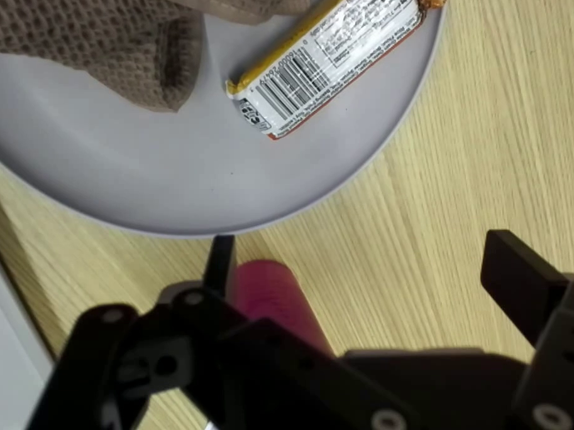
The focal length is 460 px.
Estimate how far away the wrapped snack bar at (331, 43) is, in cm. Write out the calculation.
Actual span ≈ 4.1 cm
Edge pixels: (308, 15), (359, 76)
Apparent span = √((359 - 308)² + (76 - 15)²) = 80 px
Distance = focal length × actual span / apparent span = 460 × 4.1 / 80 = 23.6 cm
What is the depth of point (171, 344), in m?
0.103
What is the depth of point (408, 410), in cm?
7.0
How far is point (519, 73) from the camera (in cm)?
29.0
